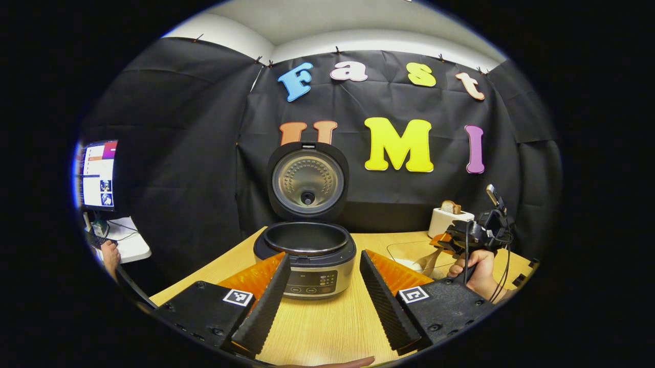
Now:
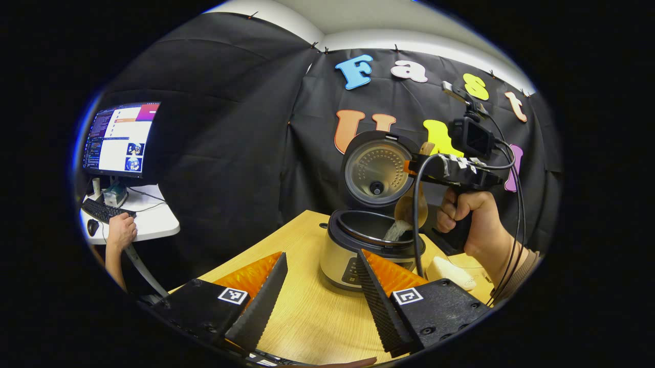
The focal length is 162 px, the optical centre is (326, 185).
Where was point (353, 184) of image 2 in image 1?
[284, 197]
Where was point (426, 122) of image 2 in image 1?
[367, 121]
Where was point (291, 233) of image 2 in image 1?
[245, 251]
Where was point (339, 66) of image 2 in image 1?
[281, 79]
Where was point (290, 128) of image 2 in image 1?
[238, 148]
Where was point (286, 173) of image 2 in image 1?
[241, 192]
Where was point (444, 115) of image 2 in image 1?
[387, 110]
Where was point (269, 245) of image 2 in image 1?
[222, 263]
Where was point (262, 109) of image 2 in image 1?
[209, 133]
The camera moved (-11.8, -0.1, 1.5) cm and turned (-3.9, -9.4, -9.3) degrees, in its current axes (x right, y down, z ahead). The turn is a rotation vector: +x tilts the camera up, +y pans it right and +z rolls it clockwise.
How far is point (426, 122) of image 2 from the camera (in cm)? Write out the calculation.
In image 1: (367, 121)
Lens distortion: too large to triangulate
Estimated depth ≈ 64.4 cm
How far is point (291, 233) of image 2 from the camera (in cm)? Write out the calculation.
In image 1: (245, 251)
Lens distortion: too large to triangulate
Estimated depth ≈ 50.8 cm
